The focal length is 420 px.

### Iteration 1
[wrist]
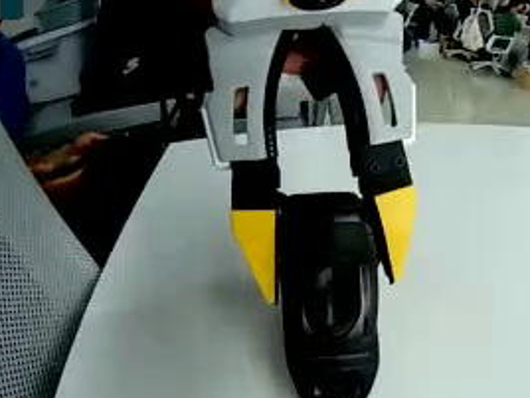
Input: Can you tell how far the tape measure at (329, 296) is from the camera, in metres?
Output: Around 0.176 m.
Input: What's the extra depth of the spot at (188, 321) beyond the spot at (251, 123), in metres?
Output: 0.068 m, approximately.

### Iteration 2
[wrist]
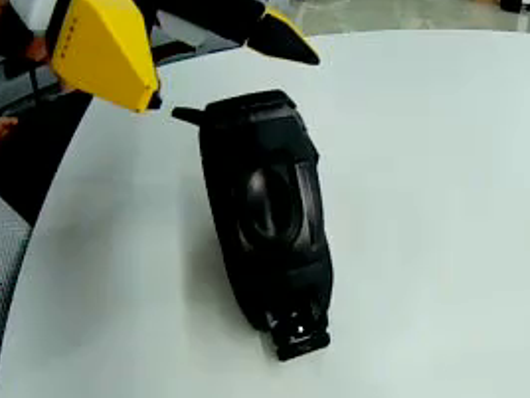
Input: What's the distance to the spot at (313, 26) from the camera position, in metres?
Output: The depth is 2.891 m.
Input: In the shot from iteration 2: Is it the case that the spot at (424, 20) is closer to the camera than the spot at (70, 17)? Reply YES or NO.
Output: NO
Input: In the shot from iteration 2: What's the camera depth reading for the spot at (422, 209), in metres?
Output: Around 0.235 m.
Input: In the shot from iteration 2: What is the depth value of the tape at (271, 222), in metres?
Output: 0.167 m.
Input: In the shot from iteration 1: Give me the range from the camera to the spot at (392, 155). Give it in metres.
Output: Depth: 0.194 m.
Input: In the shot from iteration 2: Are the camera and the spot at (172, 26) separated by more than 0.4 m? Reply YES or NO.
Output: NO
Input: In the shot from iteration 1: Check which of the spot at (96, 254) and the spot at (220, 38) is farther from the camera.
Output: The spot at (96, 254), I'd say.
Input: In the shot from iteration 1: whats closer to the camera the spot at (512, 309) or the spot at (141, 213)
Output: The spot at (512, 309).
